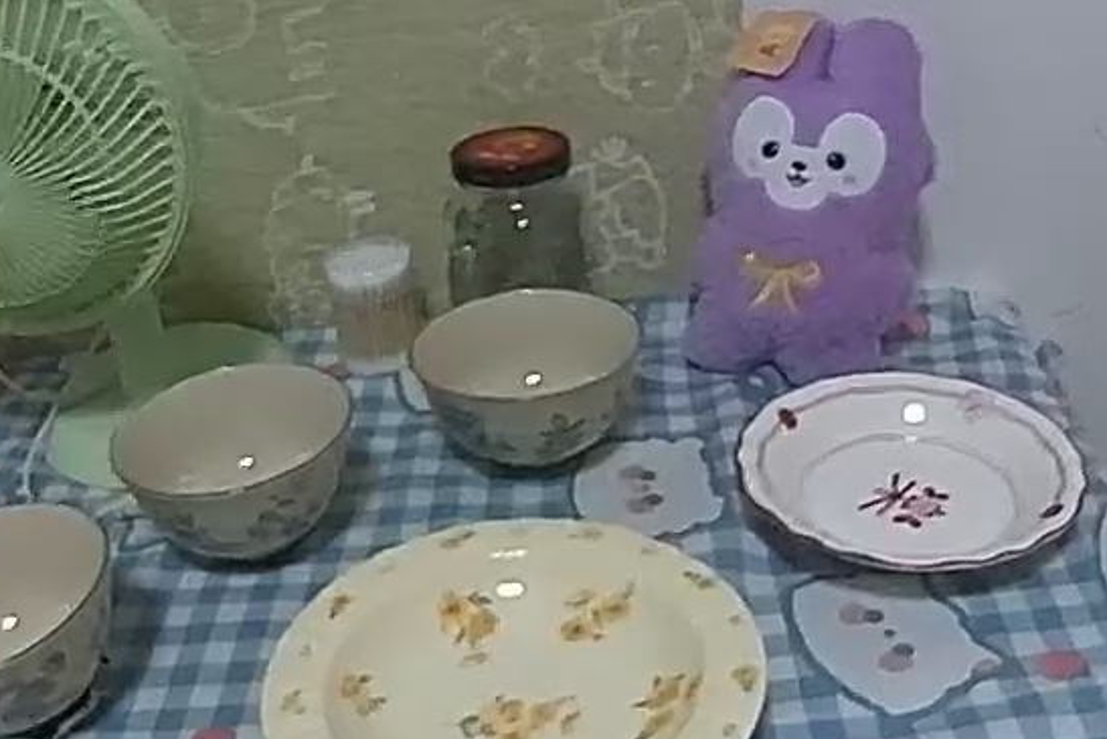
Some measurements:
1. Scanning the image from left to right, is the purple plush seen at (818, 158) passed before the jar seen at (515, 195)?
no
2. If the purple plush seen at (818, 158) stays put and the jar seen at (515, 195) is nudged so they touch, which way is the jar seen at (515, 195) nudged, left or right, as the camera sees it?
right
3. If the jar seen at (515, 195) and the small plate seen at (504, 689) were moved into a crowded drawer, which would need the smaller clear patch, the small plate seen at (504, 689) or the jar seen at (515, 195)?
the jar
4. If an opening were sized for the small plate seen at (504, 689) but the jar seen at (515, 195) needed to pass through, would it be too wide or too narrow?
too wide
